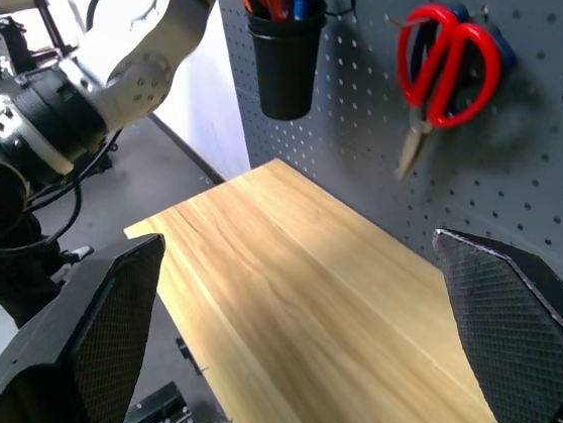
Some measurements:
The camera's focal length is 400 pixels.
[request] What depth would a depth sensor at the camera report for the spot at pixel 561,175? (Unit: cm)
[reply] 32.0 centimetres.
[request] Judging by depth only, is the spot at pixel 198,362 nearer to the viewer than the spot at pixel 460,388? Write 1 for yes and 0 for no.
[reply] 0
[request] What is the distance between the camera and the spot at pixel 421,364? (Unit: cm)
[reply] 39.5 centimetres.
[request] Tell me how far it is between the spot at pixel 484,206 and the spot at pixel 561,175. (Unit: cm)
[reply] 9.1 centimetres.
